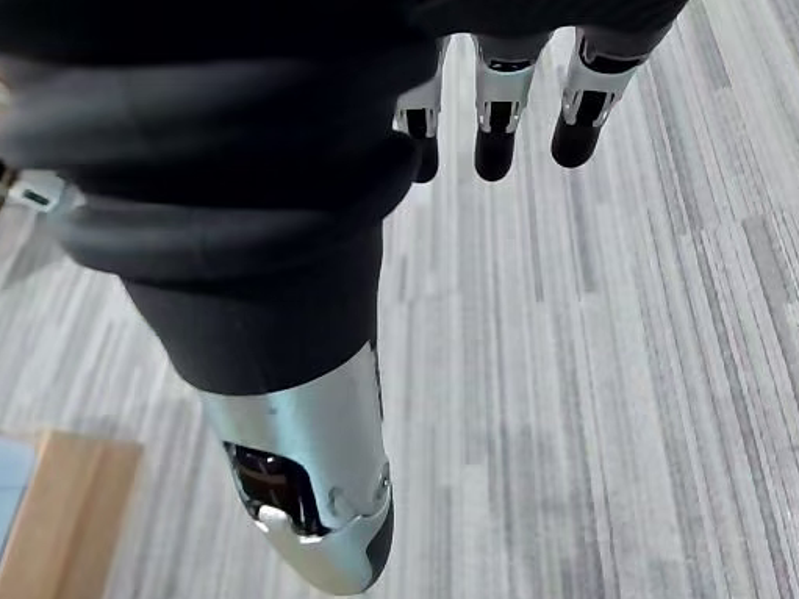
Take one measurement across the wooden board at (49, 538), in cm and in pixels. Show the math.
True size ≈ 19.8 cm
Edges: (13, 528), (112, 557)
Size in the image = sqrt((112 - 13)^2 + (557 - 528)^2) = 103 px
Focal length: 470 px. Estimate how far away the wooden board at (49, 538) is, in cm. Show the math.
Depth = focal length * true size / size in the image = 470 * 19.8 / 103 = 90.3 cm
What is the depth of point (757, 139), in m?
0.610
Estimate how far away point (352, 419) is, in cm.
6.9
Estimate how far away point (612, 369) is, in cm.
59.0
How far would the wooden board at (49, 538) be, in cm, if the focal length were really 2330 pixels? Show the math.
Depth = focal length * true size / size in the image = 2330 * 19.8 / 103 = 447.9 cm
